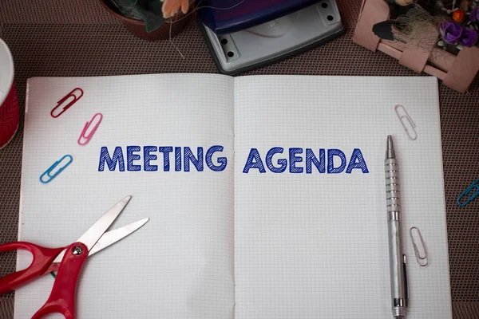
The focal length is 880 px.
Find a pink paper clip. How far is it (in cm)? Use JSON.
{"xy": [87, 127], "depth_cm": 65.8}
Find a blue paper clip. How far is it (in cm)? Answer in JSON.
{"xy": [53, 167], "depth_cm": 65.1}
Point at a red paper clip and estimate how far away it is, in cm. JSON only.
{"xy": [65, 100], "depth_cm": 66.3}
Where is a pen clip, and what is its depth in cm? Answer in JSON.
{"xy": [405, 279], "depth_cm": 63.2}
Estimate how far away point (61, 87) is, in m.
0.667
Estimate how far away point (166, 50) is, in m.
0.679
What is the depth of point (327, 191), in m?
0.651
